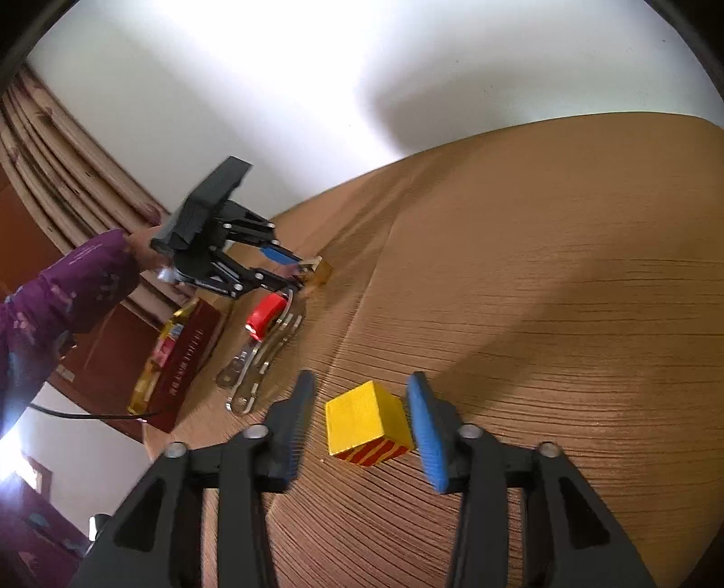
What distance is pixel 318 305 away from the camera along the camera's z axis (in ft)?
0.89

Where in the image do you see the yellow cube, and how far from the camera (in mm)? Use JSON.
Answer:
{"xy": [364, 416], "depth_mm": 120}

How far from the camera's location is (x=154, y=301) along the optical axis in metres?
0.92

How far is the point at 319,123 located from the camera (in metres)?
0.39

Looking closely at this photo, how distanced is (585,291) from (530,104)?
0.26 m

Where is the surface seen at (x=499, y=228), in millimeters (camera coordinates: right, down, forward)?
(105, -56, 184)

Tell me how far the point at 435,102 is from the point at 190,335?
0.49 meters

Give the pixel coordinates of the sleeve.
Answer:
[64, 290]

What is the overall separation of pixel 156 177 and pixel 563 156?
1.15 meters

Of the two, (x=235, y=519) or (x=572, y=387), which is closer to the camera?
(x=235, y=519)

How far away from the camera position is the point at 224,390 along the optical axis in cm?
28.4

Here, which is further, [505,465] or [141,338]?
[141,338]

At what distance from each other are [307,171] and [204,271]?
33.0 cm

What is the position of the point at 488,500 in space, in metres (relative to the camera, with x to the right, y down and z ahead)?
(0.031, 0.046, 0.048)

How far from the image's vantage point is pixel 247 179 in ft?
1.97

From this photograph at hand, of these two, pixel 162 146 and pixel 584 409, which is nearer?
pixel 584 409

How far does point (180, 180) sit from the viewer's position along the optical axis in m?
0.71

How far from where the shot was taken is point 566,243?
0.14 metres

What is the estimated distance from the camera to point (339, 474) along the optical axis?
0.14 m
